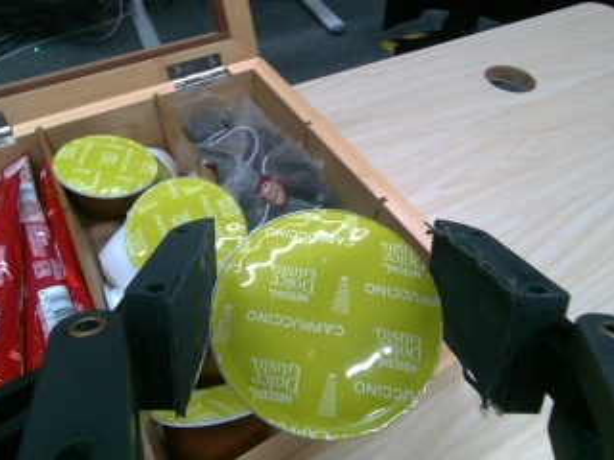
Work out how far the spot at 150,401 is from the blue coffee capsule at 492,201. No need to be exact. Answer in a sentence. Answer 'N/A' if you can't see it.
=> N/A
